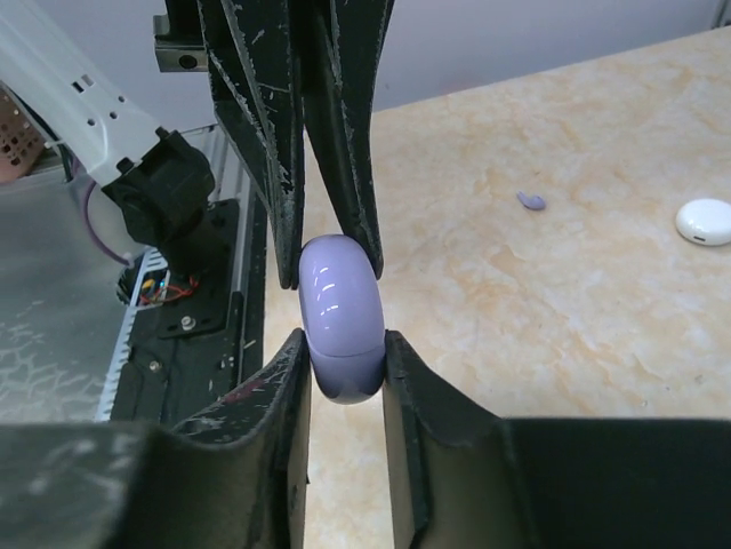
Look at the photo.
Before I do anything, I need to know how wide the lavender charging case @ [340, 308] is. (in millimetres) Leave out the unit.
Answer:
21
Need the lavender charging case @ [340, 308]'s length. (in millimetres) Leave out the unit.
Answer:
47
